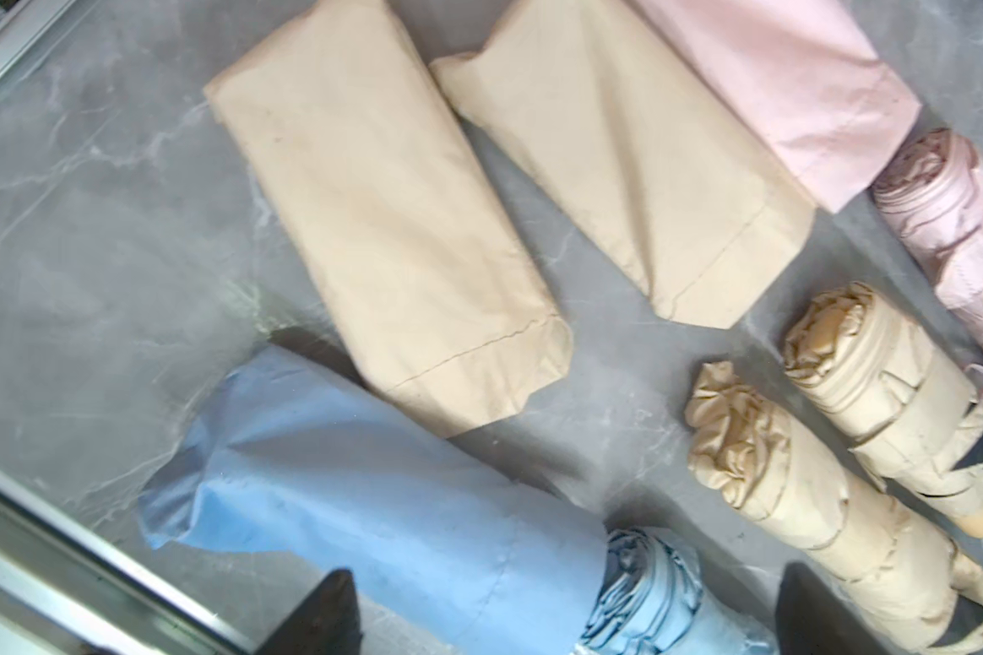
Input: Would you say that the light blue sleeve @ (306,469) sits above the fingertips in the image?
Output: Yes.
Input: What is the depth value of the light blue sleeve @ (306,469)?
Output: 19.8 cm.
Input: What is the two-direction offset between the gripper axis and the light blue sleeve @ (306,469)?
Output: Left: 9.3 cm, down: 5.7 cm.
